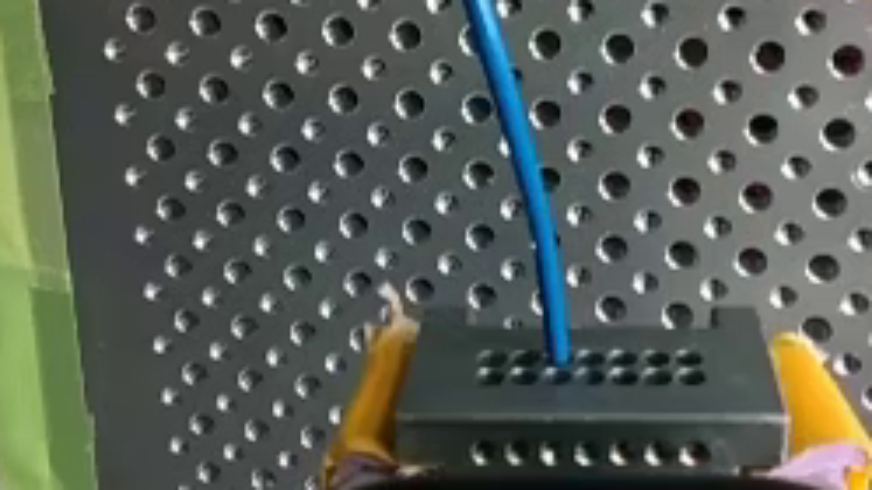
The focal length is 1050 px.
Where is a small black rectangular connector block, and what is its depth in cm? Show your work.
Pixel: (660, 404)
Edges: (404, 390), (779, 390)
Size in the image = 779 - 404 = 375 px
Actual size: about 3.9 cm
Distance = focal length * actual size / size in the image = 1050 * 3.9 / 375 = 10.9 cm
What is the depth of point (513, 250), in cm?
31.5
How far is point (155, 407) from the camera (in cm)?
36.5
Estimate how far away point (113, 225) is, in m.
0.339
